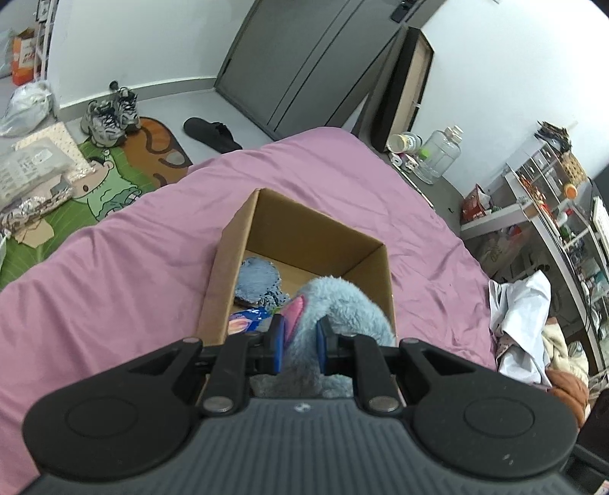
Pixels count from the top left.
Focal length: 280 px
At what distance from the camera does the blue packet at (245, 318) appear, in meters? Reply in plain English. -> In this image, the depth of the blue packet at (245, 318) is roughly 0.254 meters.
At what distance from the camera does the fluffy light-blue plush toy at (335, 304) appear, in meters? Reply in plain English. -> In this image, the depth of the fluffy light-blue plush toy at (335, 304) is roughly 0.149 meters.
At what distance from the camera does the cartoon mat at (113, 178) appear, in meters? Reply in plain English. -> In this image, the depth of the cartoon mat at (113, 178) is roughly 0.766 meters.
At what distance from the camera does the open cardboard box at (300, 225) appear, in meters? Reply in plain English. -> In this image, the depth of the open cardboard box at (300, 225) is roughly 0.289 meters.
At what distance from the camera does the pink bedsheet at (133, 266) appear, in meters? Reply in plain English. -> In this image, the depth of the pink bedsheet at (133, 266) is roughly 0.238 meters.
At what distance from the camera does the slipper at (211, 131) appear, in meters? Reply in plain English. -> In this image, the depth of the slipper at (211, 131) is roughly 1.051 meters.
